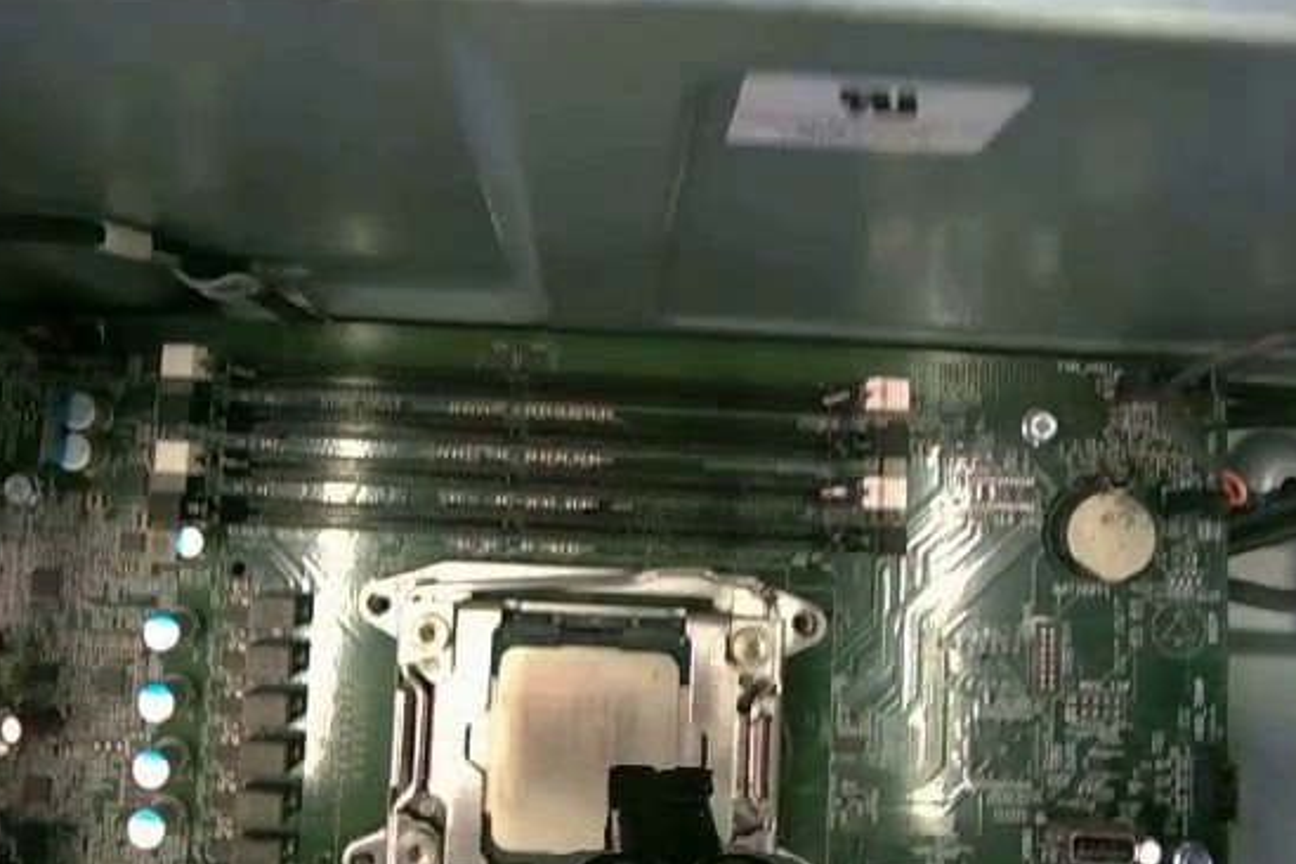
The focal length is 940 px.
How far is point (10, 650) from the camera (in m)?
0.20
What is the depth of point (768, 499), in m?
0.21
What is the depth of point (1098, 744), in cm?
20.6
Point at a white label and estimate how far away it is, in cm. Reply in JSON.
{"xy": [784, 109], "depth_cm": 10.1}
